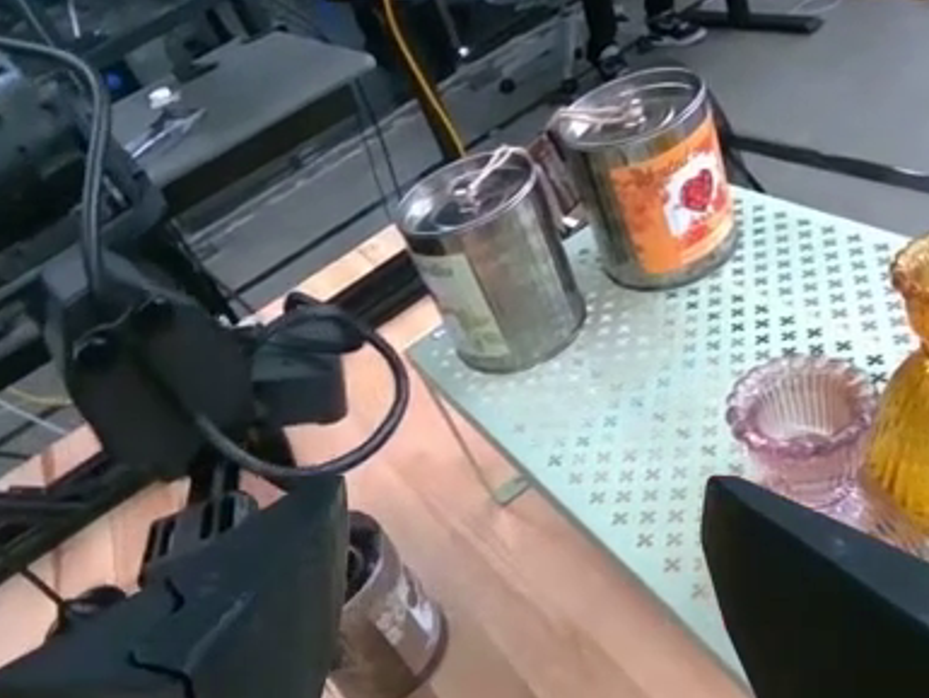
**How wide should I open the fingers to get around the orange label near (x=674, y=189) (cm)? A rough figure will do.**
roughly 6 cm

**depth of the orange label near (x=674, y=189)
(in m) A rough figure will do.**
roughly 0.38 m

